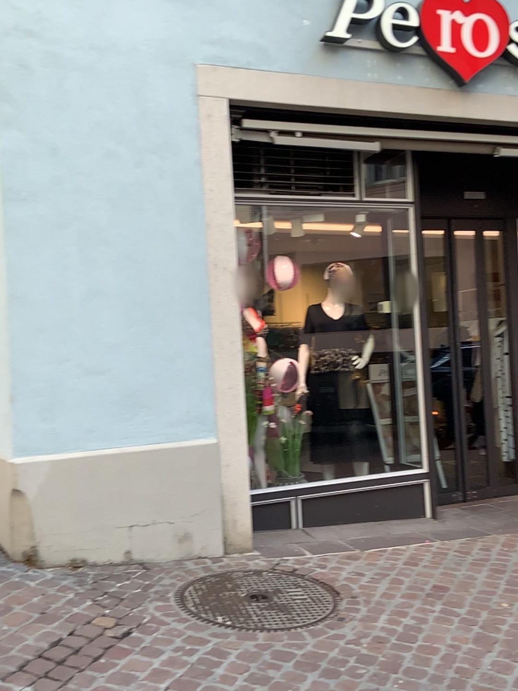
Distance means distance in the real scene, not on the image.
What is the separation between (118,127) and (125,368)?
4.10 ft

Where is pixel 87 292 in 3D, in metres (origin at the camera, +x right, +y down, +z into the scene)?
(-0.87, -0.27, 3.76)

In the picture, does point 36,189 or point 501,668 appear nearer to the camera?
point 501,668

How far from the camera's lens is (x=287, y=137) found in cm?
440

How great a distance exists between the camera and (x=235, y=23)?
408cm

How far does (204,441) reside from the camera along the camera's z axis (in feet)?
13.0

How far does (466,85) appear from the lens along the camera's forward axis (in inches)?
183

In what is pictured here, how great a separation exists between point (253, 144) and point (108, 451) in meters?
2.02

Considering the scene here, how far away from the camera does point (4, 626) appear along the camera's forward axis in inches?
114

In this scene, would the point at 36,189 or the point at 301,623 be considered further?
the point at 36,189

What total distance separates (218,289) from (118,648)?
191cm

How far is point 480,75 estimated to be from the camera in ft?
15.4

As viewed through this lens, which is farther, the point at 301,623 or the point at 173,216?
the point at 173,216

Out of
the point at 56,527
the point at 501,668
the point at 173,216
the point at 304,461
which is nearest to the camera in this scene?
the point at 501,668

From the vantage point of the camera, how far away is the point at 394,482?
4.85 meters

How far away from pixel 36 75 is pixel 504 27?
2.89 metres

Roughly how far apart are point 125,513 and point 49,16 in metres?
2.53

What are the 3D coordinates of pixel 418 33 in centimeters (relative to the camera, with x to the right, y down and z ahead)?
(96, -187, 440)

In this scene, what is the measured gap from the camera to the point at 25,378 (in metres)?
3.65

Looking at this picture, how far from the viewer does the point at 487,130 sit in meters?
4.64

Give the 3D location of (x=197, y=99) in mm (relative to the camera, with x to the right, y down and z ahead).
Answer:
(-328, -1321, 3971)

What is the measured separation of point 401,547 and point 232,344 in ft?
4.85

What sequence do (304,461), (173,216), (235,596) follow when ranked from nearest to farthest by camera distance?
(235,596) < (173,216) < (304,461)
